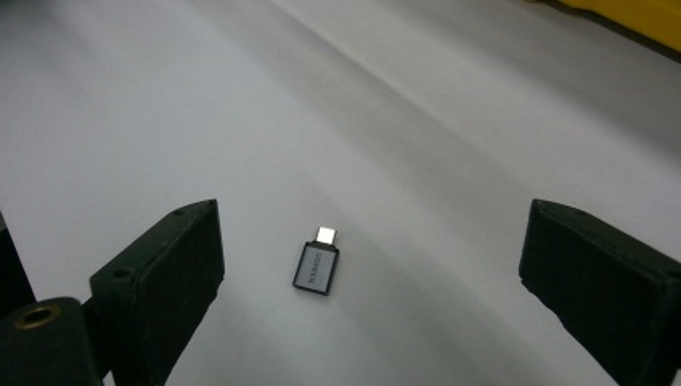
the small adapter seen at (313,277) measured length (centimeters):
2.6
the small adapter seen at (313,277) span across (centimeters):
1.3
